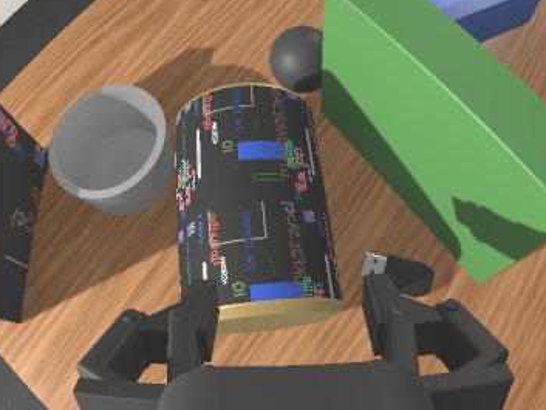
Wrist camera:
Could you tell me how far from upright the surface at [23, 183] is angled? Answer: about 0°
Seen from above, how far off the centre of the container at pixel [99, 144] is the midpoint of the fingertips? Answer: about 0.141 m
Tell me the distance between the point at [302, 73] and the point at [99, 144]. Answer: about 0.138 m
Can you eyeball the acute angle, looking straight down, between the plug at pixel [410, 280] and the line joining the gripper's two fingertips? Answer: about 20°
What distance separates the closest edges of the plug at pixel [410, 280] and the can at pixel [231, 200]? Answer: about 0.023 m
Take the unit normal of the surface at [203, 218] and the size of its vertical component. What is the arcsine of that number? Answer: about 60°
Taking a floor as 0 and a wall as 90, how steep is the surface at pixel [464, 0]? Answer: about 0°
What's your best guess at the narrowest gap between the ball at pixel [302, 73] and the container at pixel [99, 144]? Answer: about 0.072 m
